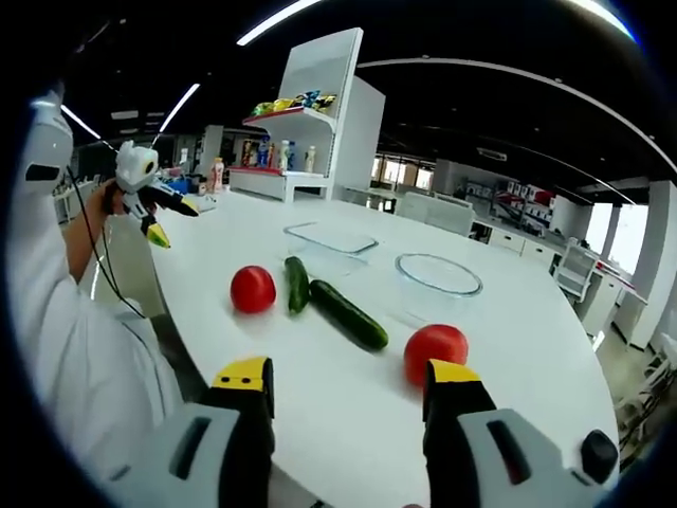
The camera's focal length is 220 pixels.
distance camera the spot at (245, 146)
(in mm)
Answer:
1338mm.
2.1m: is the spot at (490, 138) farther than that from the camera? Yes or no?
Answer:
Yes.
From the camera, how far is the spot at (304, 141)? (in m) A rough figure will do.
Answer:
1.33m.
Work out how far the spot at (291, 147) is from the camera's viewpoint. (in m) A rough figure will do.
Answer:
1.38m.
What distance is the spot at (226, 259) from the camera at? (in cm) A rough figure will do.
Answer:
42cm.
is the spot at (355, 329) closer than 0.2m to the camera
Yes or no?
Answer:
No.
